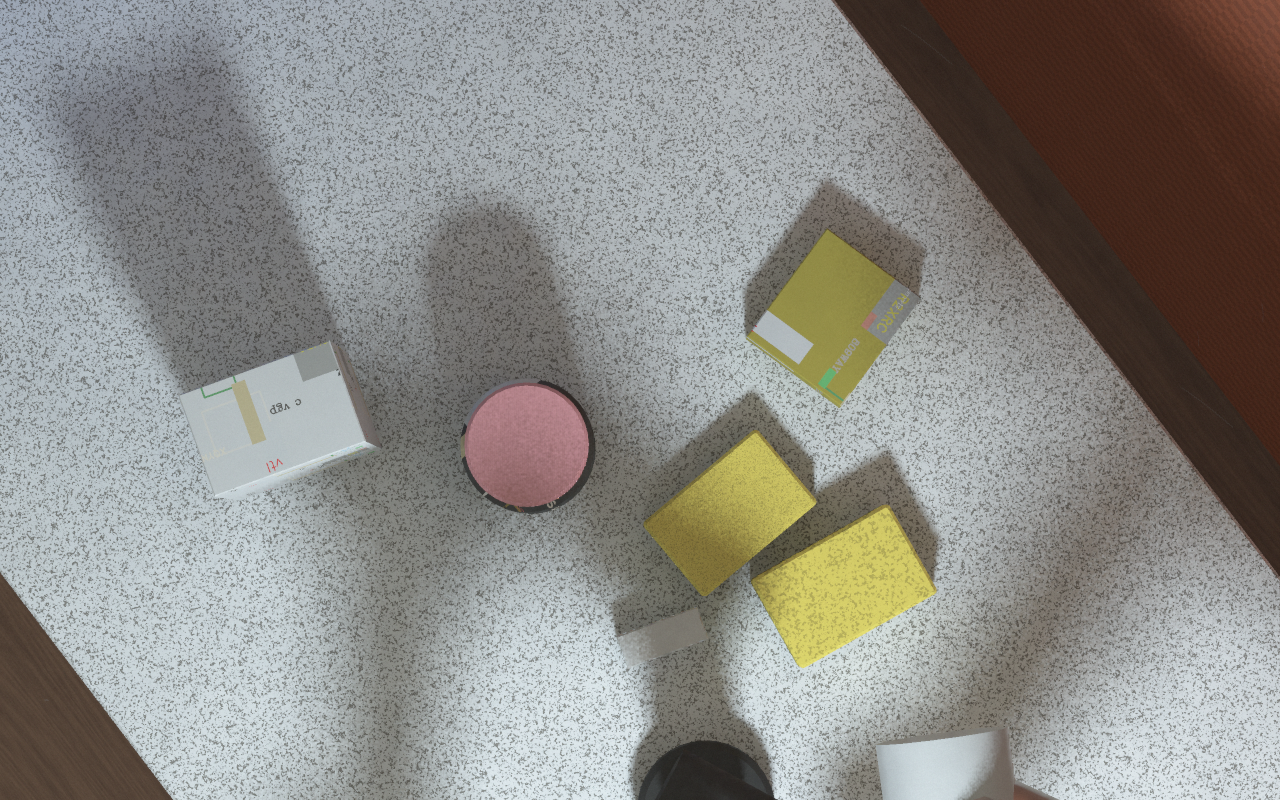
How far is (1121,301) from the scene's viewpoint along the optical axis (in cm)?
355.2

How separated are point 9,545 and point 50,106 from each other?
280mm

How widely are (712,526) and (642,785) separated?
0.168 meters

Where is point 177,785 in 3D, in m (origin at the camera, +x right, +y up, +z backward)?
(-0.292, -0.244, -2.680)

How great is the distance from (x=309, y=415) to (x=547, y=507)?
16.6 centimetres

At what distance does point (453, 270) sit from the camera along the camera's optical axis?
8.834 feet

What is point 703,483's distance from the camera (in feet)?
8.724

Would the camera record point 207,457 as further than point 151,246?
No

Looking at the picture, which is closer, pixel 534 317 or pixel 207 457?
pixel 207 457

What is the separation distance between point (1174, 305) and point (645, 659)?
37.16 inches

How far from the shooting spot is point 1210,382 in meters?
3.549

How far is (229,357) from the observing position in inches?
105.93

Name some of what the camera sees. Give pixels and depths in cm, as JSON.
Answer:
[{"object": "sponge", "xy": [729, 513], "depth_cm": 265.8}, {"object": "jar", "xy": [528, 446], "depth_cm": 258.0}]

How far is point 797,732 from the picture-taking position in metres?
2.681

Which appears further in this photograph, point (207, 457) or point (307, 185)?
point (307, 185)

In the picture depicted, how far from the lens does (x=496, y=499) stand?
2.596 metres

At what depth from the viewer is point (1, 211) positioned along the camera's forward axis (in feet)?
8.839

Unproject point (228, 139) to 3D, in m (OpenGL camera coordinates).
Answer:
(-0.262, 0.166, -2.696)
